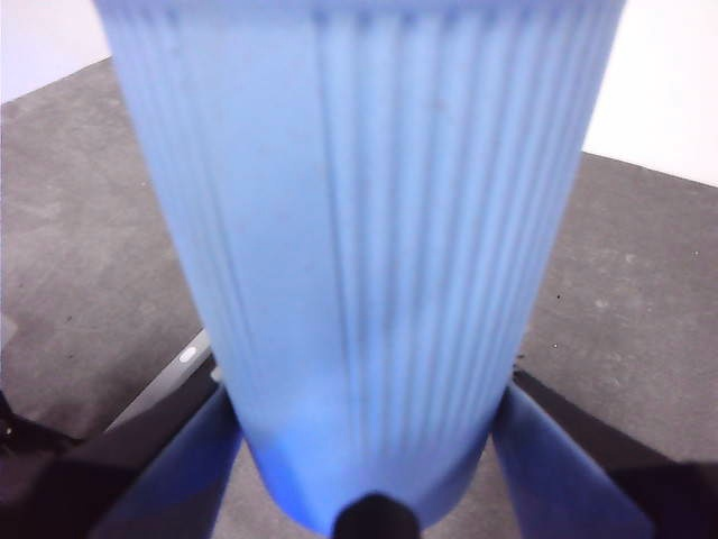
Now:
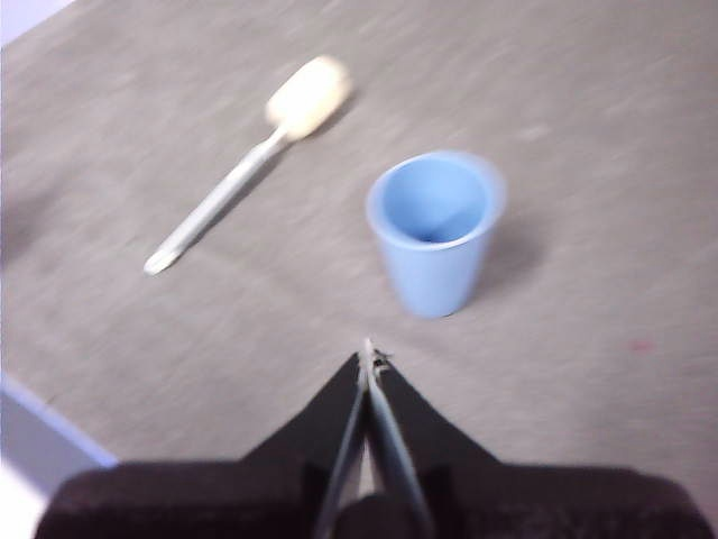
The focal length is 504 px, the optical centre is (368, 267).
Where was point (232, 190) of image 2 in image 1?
[181, 373]
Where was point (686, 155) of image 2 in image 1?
[683, 364]
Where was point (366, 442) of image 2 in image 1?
on the gripper
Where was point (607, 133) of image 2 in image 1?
[600, 329]
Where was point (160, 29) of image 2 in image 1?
[106, 153]
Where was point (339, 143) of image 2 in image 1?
hidden
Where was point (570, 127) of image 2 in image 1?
[562, 319]
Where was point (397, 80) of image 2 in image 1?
hidden
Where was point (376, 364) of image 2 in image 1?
on the gripper
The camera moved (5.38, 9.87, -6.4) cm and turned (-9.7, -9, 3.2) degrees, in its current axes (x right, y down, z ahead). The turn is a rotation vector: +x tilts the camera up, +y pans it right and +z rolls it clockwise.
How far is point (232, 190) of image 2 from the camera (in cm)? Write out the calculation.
Match in image 1: (181, 373)
Lens distortion: small
With the camera's turn undone = (181, 373) rotated by (9.7, 9, -3.2) degrees = (273, 291)
Shift in y = 291 - 190 = 101 px
Pixels from centre = 291 - 267 = 24 px
Depth = (focal length × move down - pixels from centre × move ahead) / shift = (504 × 9.87 - 24 × (-6.4)) / 101 = (4974.48 - (-153.6)) / 101 = 5128.08 / 101 = 50.8 cm
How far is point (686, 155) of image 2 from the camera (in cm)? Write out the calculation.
Match in image 1: (683, 364)
Lens distortion: small
With the camera's turn undone = (683, 364) rotated by (9.7, 9, -3.2) degrees = (803, 262)
Shift in x = 803 - 686 = 117 px
Pixels from centre = 803 - 368 = 435 px
Depth = (focal length × move right - pixels from centre × move ahead) / shift = (504 × 5.38 - 435 × (-6.4)) / 117 = (2711.52 - (-2784)) / 117 = 5495.52 / 117 = 47.0 cm
